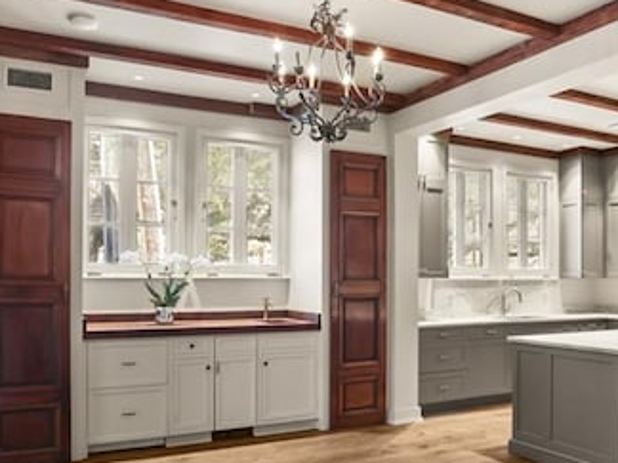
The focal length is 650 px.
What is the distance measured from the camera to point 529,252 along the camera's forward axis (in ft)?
24.9

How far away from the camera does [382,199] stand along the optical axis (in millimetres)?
5674

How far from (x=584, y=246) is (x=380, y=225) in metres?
3.08

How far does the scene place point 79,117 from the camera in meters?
4.50

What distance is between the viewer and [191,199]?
553cm

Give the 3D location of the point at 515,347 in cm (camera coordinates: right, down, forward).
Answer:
(150, 85, 462)

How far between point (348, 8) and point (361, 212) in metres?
2.04

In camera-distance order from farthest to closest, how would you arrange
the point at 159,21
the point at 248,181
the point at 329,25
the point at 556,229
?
the point at 556,229, the point at 248,181, the point at 159,21, the point at 329,25

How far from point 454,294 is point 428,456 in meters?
2.80

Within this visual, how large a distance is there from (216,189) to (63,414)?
2266mm

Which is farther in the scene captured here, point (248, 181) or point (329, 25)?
point (248, 181)

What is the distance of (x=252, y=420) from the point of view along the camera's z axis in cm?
502

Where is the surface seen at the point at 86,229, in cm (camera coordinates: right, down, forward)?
(-175, 0, 517)

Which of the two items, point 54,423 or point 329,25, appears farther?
point 54,423

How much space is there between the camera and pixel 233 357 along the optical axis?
498cm

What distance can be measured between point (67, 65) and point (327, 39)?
2.02 metres

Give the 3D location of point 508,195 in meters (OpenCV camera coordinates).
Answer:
(2.31, -0.40, 7.54)

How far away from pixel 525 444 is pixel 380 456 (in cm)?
102

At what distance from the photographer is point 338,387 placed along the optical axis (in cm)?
537

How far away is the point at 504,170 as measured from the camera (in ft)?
24.4

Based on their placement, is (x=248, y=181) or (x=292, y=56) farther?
(x=248, y=181)

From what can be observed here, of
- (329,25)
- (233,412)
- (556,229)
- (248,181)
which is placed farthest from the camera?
(556,229)

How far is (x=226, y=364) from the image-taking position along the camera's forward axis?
16.2 ft
